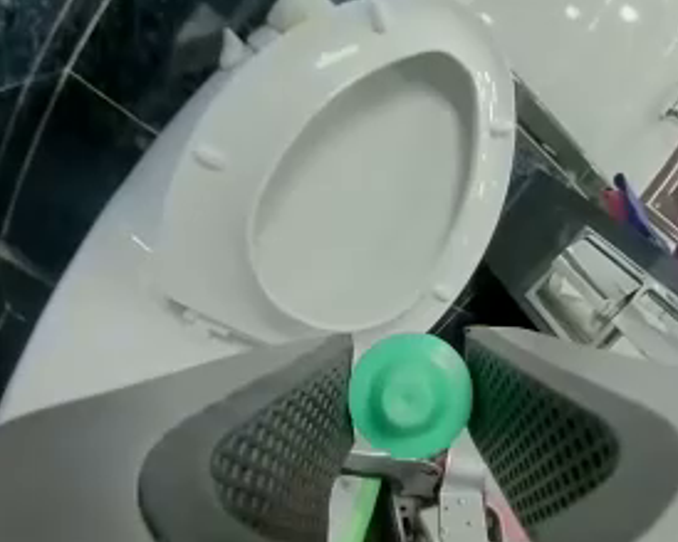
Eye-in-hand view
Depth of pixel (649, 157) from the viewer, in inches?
28.3 inches

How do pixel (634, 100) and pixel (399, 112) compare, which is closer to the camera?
pixel (399, 112)

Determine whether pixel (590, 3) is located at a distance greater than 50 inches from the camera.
no

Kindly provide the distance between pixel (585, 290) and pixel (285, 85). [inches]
21.5 inches

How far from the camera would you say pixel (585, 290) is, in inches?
21.3 inches

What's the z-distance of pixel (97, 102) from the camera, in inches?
21.1 inches

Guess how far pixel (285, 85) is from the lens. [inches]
12.0 inches

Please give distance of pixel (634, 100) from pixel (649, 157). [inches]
7.2 inches

